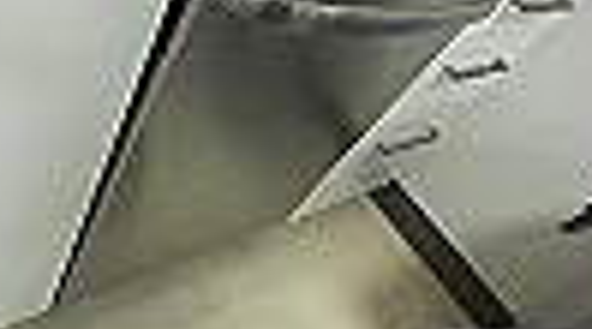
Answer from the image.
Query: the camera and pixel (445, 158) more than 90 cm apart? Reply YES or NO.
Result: YES
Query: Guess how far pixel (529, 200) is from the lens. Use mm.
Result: The camera is 1459 mm from pixel (529, 200).
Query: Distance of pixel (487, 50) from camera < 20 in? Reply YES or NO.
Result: NO
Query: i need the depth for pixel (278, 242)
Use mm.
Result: About 1440 mm from the camera.
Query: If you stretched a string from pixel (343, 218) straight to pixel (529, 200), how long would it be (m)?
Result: Just about 0.478 m.
